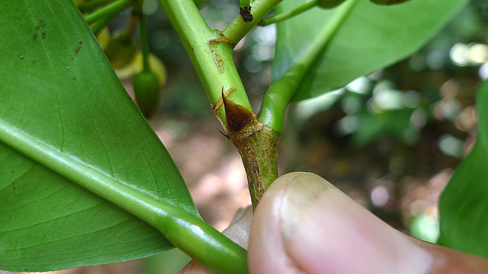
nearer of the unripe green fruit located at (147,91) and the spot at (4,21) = spot at (4,21)
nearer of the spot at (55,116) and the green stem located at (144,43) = spot at (55,116)
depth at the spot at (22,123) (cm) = 5.8
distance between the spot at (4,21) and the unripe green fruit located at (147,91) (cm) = 4.3
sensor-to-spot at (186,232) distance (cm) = 5.2
